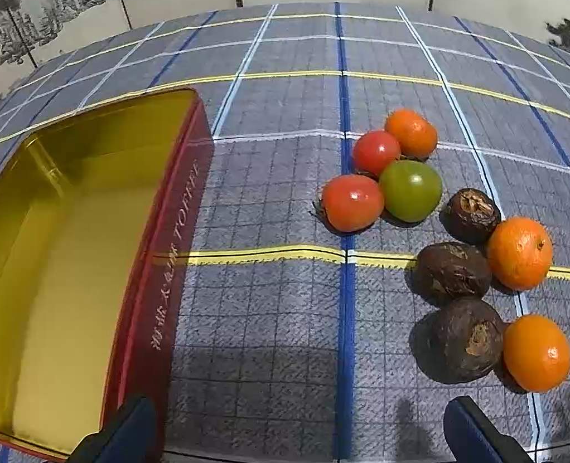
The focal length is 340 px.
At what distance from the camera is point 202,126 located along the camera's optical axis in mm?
224

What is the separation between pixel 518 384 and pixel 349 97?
0.839 ft

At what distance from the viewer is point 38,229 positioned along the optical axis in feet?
0.76

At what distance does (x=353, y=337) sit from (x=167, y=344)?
0.302ft

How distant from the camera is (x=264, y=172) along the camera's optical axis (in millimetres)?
233

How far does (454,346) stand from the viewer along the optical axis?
12.4 centimetres

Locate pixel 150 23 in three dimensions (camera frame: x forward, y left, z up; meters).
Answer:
(0.948, 0.449, 0.729)

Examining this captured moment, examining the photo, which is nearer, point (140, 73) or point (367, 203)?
point (367, 203)

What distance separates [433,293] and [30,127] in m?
0.50

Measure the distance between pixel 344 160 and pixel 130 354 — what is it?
18.2cm

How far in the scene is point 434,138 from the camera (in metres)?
0.21

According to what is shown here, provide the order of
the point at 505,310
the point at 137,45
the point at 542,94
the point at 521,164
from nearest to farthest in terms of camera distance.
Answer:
the point at 505,310, the point at 521,164, the point at 542,94, the point at 137,45

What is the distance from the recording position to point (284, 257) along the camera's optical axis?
0.616ft

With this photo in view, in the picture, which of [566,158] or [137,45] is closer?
[566,158]

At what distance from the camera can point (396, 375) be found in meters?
0.14

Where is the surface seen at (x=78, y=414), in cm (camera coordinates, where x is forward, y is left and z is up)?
(14.2, 11.5, -9.3)

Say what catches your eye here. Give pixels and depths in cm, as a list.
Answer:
- green tomato [410,190]: 17.8 cm

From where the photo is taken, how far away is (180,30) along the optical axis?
1.547 feet
